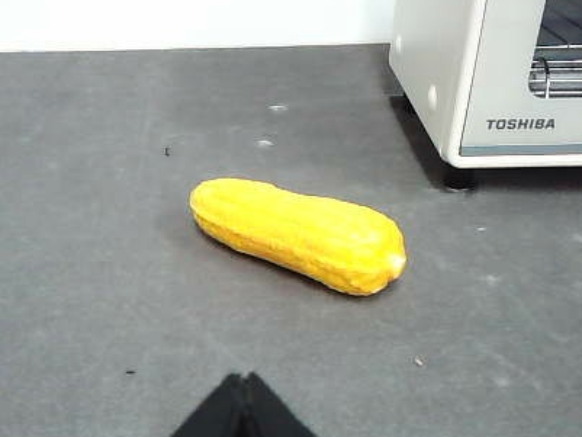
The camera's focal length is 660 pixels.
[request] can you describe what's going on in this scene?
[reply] a long, bumpy yellow thing that looks like a squash is lying on a dark grey surface. part of a light-coloured toshiba appliance with a wire rack inside shows at the top right, and there are a few small specks scattered around. the dark tip of what looks like the gripper pokes in at the bottom.
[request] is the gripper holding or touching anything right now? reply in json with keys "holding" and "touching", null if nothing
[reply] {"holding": null, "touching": null}
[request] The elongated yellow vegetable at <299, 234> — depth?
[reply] 34.1 cm
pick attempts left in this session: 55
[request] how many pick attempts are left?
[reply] there are 55 pick attempts left.
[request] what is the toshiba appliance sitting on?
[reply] it's sitting on the dark grey surface.
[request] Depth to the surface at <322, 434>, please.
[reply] 26.7 cm
